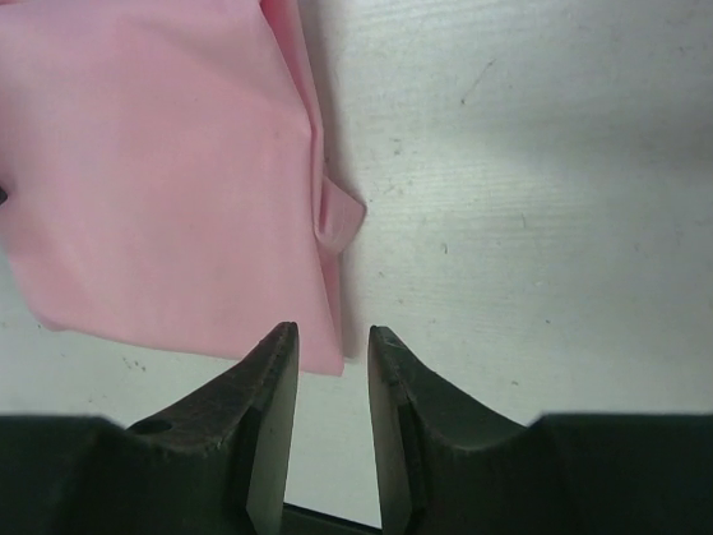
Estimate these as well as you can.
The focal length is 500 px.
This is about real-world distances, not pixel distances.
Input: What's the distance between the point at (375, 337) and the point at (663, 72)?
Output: About 146 mm.
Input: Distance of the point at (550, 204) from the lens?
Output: I'd say 214 mm.
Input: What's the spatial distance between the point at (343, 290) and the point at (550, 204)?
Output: Straight line: 115 mm.
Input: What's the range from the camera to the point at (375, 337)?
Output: 127 mm from the camera.
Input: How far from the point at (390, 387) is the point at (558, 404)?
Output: Somewhere around 194 mm.
